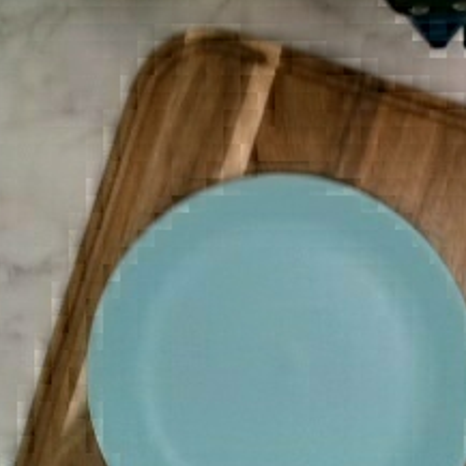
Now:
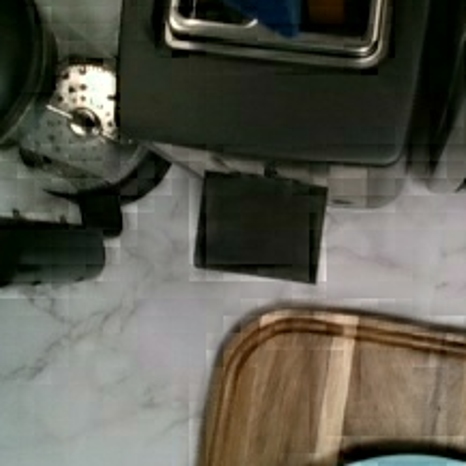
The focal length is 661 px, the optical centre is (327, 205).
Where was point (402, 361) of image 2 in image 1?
[318, 98]
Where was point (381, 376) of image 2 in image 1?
[294, 110]
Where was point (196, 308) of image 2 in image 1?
[127, 22]
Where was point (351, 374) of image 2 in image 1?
[266, 104]
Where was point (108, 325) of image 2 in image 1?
[38, 26]
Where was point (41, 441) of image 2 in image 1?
out of view
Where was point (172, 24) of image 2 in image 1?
out of view
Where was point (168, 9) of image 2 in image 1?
out of view
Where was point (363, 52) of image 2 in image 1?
out of view
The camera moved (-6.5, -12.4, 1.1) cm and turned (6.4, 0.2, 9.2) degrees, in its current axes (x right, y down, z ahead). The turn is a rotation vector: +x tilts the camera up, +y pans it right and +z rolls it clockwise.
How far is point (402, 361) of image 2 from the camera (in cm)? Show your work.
Same point in image 1: (318, 98)
Lens distortion: small
With the camera's turn undone = (318, 98) rotated by (-6.4, -0.2, -9.2) degrees = (305, 175)
Disparity in y = 175 - 361 = -186 px
Pixels from centre = 175 - 205 = -30 px
Depth = (focal length × move down - pixels from centre × move ahead) / disparity = (661 × (-12.4) - (-30) × 1.1) / (-186) = (-8196.4 - (-33)) / (-186) = -8163.4 / (-186) = 43.9 cm
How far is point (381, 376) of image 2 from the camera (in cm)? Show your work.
Same point in image 1: (294, 110)
Lens distortion: small
With the camera's turn undone = (294, 110) rotated by (-6.4, -0.2, -9.2) degrees = (283, 191)
Disparity in y = 191 - 376 = -185 px
Pixels from centre = 191 - 205 = -14 px
Depth = (focal length × move down - pixels from centre × move ahead) / disparity = (661 × (-12.4) - (-14) × 1.1) / (-185) = (-8196.4 - (-15.4)) / (-185) = -8181 / (-185) = 44.2 cm
